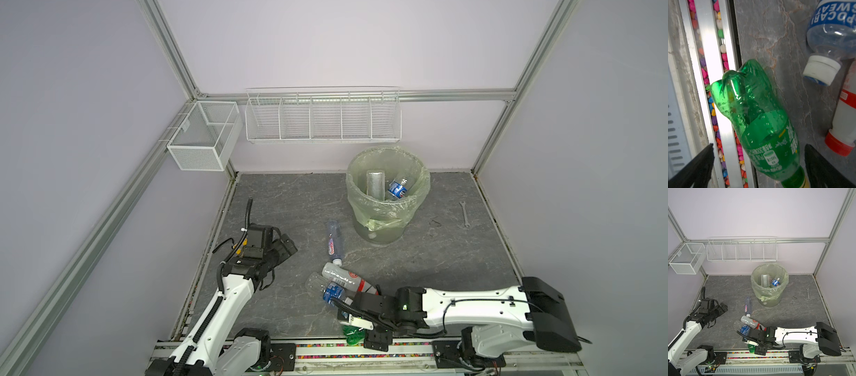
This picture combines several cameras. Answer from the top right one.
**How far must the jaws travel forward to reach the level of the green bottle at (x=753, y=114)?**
0.6 in

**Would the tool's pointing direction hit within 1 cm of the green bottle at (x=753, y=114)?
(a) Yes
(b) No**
b

